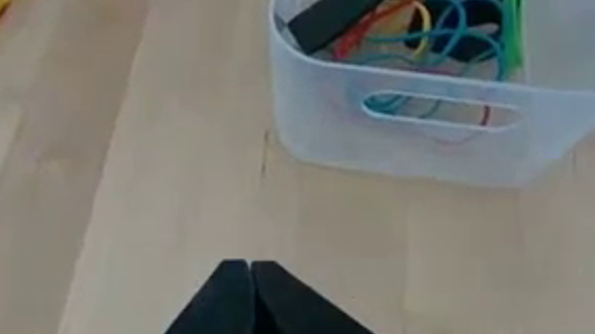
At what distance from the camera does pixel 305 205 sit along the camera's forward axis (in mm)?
312

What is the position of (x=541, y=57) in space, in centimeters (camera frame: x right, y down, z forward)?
(11.9, -5.5, 36.9)

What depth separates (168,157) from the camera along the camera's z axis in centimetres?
31.7

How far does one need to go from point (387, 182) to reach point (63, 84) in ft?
0.547

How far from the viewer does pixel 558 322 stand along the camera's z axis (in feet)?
0.976

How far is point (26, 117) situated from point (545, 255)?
246mm

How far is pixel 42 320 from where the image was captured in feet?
0.883

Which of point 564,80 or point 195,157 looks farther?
point 564,80

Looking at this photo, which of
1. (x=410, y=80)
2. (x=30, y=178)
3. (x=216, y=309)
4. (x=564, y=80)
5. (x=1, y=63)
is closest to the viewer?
(x=216, y=309)

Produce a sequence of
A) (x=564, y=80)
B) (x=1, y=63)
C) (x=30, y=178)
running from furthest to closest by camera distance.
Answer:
(x=564, y=80)
(x=1, y=63)
(x=30, y=178)

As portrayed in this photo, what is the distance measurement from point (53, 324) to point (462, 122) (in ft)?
0.606

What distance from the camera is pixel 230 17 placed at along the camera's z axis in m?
0.366

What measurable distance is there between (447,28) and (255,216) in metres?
0.130

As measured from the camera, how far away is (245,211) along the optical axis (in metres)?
0.307

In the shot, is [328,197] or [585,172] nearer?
[328,197]

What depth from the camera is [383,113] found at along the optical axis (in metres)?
0.280

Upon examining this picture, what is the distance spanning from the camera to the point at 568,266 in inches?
12.25

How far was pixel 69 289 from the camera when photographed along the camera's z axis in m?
0.278

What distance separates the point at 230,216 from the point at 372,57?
0.356 feet

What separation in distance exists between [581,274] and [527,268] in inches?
0.86

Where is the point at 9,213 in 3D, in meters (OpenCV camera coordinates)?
(-0.132, 0.022, 0.292)

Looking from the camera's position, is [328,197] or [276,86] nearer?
[276,86]

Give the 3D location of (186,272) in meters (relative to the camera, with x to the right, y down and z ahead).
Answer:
(-0.048, 0.046, 0.288)
